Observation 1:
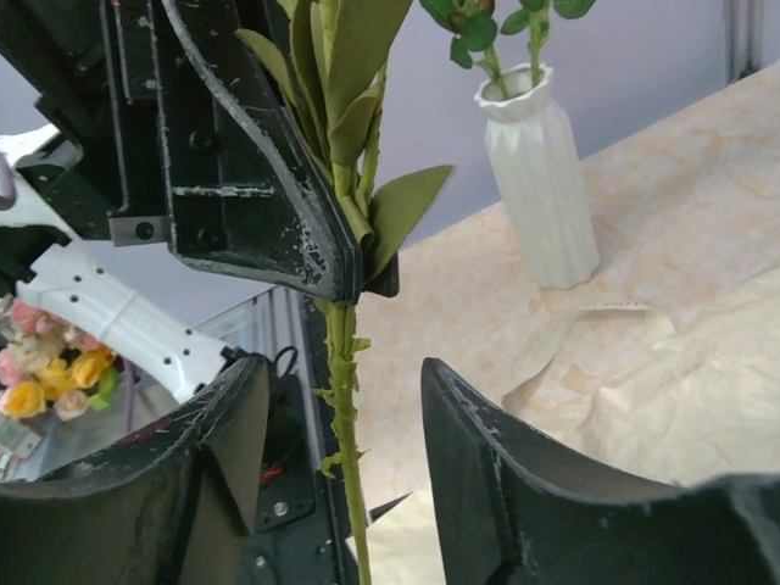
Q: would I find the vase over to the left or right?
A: right
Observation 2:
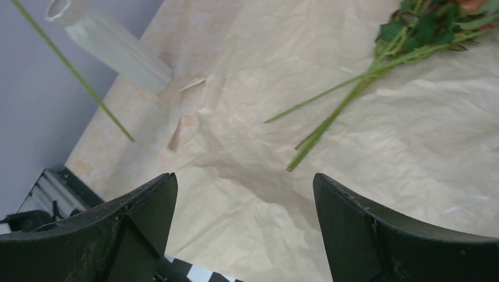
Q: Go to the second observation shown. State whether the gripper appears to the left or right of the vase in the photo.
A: right
